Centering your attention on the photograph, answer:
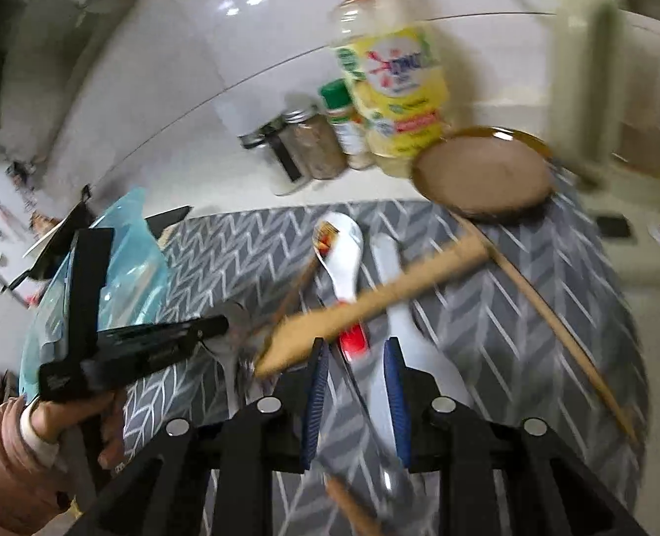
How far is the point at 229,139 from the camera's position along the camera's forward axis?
0.48m

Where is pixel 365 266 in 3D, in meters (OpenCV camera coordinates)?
(0.030, -0.001, 0.260)

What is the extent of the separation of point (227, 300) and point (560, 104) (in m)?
0.32

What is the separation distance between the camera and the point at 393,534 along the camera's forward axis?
4.79 inches

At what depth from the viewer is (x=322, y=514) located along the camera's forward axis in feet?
0.47

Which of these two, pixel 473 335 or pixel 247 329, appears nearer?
pixel 473 335

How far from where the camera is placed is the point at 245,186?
0.48 m

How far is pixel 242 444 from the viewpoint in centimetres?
6.2

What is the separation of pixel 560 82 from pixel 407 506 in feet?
0.83

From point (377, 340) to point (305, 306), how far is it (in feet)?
0.25

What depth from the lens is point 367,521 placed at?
0.13 m

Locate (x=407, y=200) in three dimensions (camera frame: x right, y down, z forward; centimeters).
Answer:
(7.5, -6.7, 28.6)

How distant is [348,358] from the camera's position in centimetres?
21.1

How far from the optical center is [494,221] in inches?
8.59

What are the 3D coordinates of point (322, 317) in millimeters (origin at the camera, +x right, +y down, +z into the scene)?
(-6, 37, 226)

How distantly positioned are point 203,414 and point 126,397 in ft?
0.24

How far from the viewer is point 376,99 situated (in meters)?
0.25

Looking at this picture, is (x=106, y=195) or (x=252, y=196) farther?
(x=106, y=195)

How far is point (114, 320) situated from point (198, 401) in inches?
10.28

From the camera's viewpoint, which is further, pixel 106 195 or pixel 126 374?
pixel 106 195

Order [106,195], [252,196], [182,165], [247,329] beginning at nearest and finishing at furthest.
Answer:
[247,329] < [252,196] < [182,165] < [106,195]

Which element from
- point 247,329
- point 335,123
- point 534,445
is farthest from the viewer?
point 335,123

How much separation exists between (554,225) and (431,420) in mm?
206
